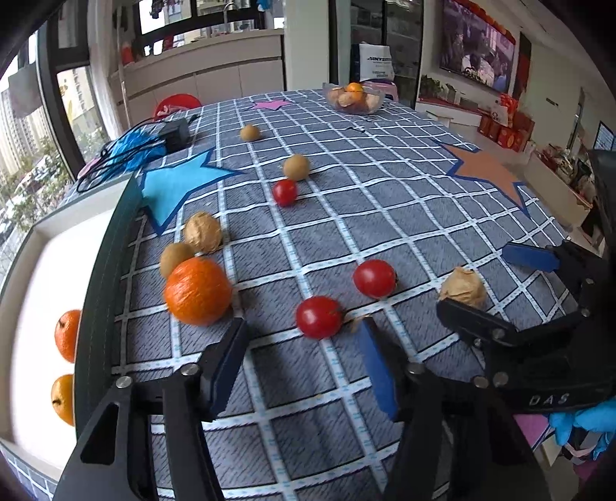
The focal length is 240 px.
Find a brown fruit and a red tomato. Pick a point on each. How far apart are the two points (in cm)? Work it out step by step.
Brown fruit: pixel (174, 254), depth ≈ 13.5 cm
Red tomato: pixel (319, 313), depth ≈ 11.3 cm
Offset across the image ≈ 9.4 cm
Depth offset = 13.5 - 11.3 = 2.2 cm
Straight-line distance = √(offset across the image² + depth offset²) = √(9.4² + 2.2²) = 9.7 cm
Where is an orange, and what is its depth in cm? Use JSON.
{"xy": [197, 289], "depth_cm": 11.0}
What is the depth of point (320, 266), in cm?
15.2
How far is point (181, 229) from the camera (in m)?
0.183
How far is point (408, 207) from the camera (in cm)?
19.0
